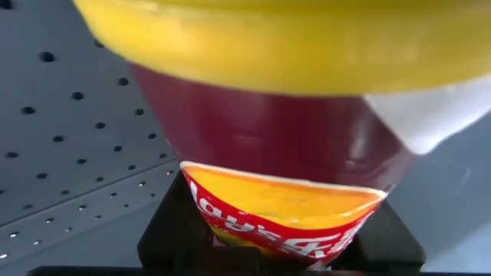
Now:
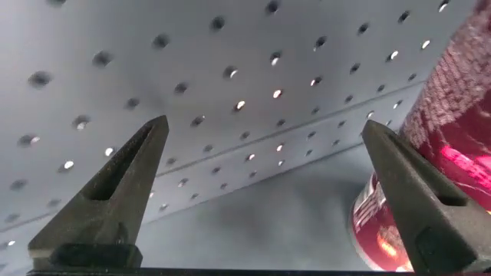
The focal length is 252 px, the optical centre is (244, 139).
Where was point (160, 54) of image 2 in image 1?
[77, 102]
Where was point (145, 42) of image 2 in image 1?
[63, 95]
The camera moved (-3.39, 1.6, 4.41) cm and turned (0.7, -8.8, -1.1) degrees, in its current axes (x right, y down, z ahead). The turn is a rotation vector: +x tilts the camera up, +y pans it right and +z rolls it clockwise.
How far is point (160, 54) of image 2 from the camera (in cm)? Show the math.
Same point in image 1: (77, 102)
Lens distortion: small
Without the rotation = (77, 102) rotated by (-0.7, 8.8, 1.1) degrees = (129, 105)
Shift in y = 105 - 54 = 51 px
Pixels from centre = 105 - 139 = -34 px
Depth = (focal length × move down - pixels from centre × move ahead) / shift = (252 × 1.6 - (-34) × 4.41) / 51 = (403.2 - (-149.94)) / 51 = 553.14 / 51 = 10.8 cm
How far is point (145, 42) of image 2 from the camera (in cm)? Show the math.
Same point in image 1: (63, 95)
Lens distortion: small
Without the rotation = (63, 95) rotated by (-0.7, 8.8, 1.1) degrees = (117, 99)
Shift in y = 99 - 42 = 57 px
Pixels from centre = 99 - 139 = -40 px
Depth = (focal length × move down - pixels from centre × move ahead) / shift = (252 × 1.6 - (-40) × 4.41) / 57 = (403.2 - (-176.4)) / 57 = 579.6 / 57 = 10.2 cm
